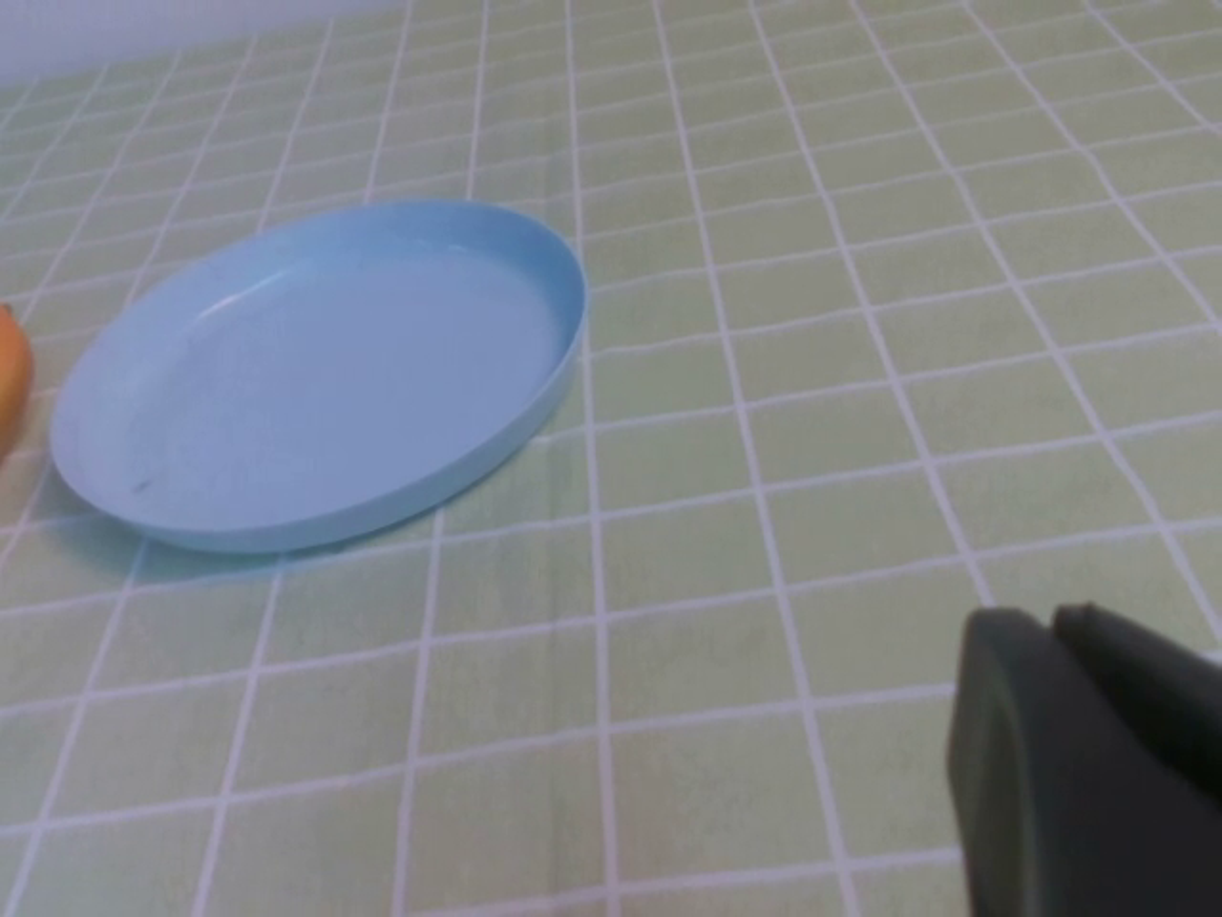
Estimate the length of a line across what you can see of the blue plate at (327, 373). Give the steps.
Physical span ≈ 18.0 cm
Edges: (53, 466), (585, 298)
Span in the image = sqrt((585 - 53)^2 + (466 - 298)^2) = 558 px
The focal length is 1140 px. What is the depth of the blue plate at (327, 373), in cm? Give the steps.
Distance = focal length * physical span / span in the image = 1140 * 18.0 / 558 = 36.8 cm
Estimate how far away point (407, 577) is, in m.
0.324
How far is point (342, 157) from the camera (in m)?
0.538
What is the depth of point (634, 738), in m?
0.275
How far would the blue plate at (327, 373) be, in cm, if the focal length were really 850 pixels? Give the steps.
Distance = focal length * physical span / span in the image = 850 * 18.0 / 558 = 27.4 cm
